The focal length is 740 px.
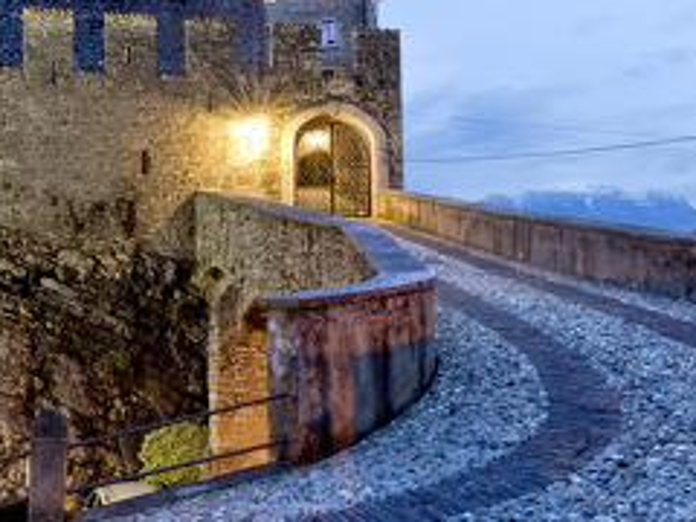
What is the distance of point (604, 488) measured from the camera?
5.64 meters

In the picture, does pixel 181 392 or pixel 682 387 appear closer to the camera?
pixel 682 387

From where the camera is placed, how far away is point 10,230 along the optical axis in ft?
56.3

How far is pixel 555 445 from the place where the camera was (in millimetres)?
6503

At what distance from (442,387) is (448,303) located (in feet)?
12.4

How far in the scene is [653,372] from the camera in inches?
336

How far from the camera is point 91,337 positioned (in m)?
17.0

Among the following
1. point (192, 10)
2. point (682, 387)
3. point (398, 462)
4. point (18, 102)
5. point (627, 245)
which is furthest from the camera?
point (192, 10)

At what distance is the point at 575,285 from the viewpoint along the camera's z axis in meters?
14.1

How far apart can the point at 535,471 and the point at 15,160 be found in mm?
15167

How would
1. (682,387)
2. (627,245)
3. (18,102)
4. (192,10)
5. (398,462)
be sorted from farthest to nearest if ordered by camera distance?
(192,10), (18,102), (627,245), (682,387), (398,462)

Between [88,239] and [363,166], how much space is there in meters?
8.10

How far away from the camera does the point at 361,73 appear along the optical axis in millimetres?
20643

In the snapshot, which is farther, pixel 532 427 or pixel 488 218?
pixel 488 218

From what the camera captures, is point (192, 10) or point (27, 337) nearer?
point (27, 337)

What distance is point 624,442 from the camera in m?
6.55

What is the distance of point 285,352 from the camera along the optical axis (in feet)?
21.9

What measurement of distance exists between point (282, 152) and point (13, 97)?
7233mm

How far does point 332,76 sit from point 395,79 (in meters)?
1.81

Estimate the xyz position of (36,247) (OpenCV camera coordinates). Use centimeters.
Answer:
(-774, -30, 1738)

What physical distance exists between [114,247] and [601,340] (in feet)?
40.4

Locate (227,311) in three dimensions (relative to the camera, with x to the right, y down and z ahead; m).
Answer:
(-2.68, 1.04, 16.06)

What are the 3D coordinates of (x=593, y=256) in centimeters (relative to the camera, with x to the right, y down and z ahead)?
(422, -21, 1473)
